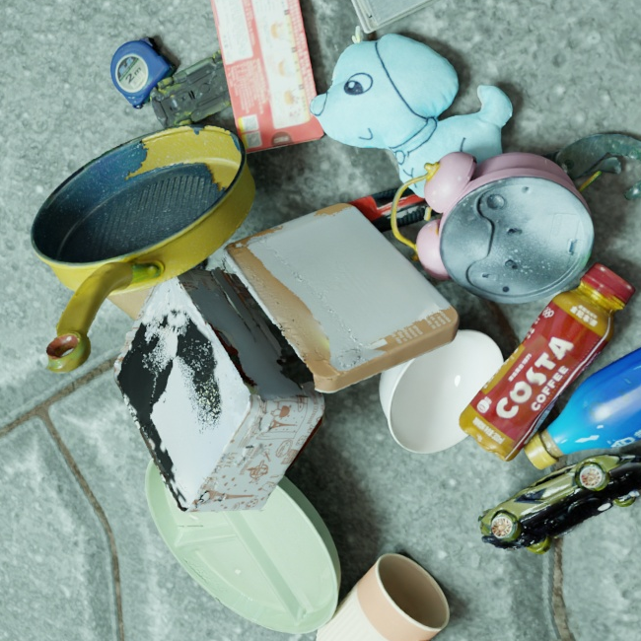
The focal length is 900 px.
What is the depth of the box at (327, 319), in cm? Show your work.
Edge pixels: (153, 460), (397, 249)
True size ≈ 26.3 cm
Apparent size = √((397 − 153)² + (460 − 249)²) = 323 px
Depth = focal length × true size ÷ apparent size = 900 × 26.3 ÷ 323 = 73.3 cm
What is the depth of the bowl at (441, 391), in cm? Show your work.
Edge pixels: (387, 426), (503, 362)
True size ≈ 11.5 cm
Apparent size = √((503 − 387)² + (426 − 362)²) = 132 px
Depth = focal length × true size ÷ apparent size = 900 × 11.5 ÷ 132 = 78.4 cm
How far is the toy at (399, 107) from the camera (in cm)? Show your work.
Edge pixels: (340, 54), (502, 152)
True size ≈ 15.8 cm
Apparent size = √((502 − 340)² + (152 − 54)²) = 189 px
Depth = focal length × true size ÷ apparent size = 900 × 15.8 ÷ 189 = 75.2 cm
